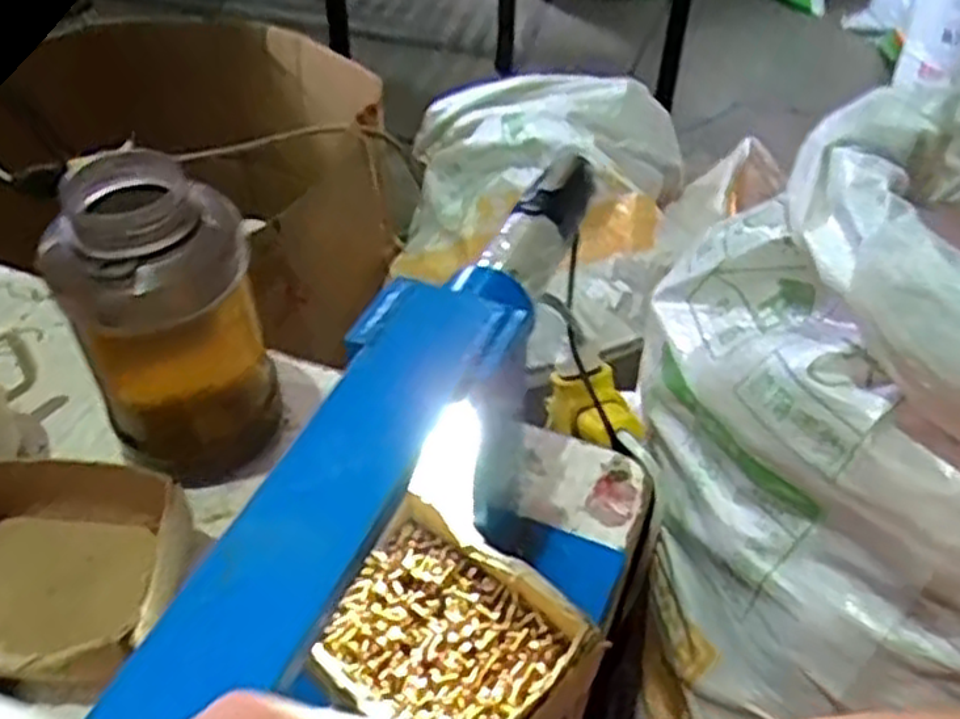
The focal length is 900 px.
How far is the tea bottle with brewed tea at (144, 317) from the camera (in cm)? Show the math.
Opposite edges: (100, 156), (248, 464)
Physical span ≈ 19.9 cm
Span in the image = sqrt((248 - 100)^2 + (464 - 156)^2) = 342 px
Depth = focal length * physical span / span in the image = 900 * 19.9 / 342 = 52.4 cm
